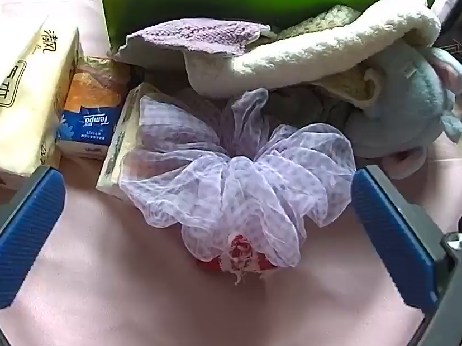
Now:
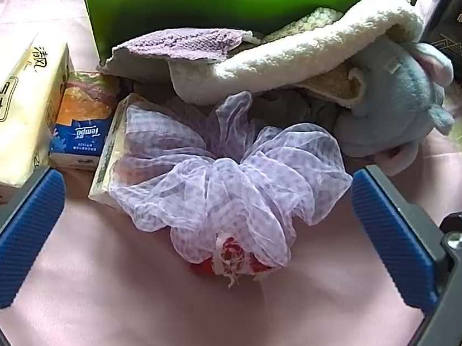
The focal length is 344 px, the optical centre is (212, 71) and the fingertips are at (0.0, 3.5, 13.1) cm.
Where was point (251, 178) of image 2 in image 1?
[267, 179]
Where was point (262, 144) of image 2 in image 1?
[277, 143]
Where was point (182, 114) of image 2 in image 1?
[195, 107]
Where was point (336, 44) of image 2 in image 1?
[355, 45]
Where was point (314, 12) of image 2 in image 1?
[331, 9]
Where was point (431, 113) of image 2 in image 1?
[443, 120]
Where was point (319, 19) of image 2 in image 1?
[337, 17]
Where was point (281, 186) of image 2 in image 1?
[297, 188]
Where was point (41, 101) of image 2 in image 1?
[49, 87]
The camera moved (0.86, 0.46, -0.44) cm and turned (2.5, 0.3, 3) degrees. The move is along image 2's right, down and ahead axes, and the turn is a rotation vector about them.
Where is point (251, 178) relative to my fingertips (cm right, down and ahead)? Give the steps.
In image 1: (267, 179)
Lens distortion: too large to triangulate
Depth by eye ≈ 14.7 cm
Right of the camera ≈ 1.7 cm
Down from the camera ≈ 4.8 cm
Offset = (right, down, depth) − fingertips = (1.7, 4.8, 14.7) − (0.0, 3.5, 13.1) = (1.7, 1.3, 1.6) cm
Between the fingers? maybe
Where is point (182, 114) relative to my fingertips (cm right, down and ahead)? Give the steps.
In image 1: (195, 107)
Lens distortion: too large to triangulate
Depth by eye ≈ 20.3 cm
Right of the camera = (x − centre x) × depth ÷ focal length = (182 − 212) × 20.3 ÷ 344 = -1.8 cm
Down from the camera = (y − centre y) × depth ÷ focal length = (114 − 71) × 20.3 ÷ 344 = 2.5 cm
Offset = (right, down, depth) − fingertips = (-1.8, 2.5, 20.3) − (0.0, 3.5, 13.1) = (-1.8, -1.0, 7.2) cm
Between the fingers? no
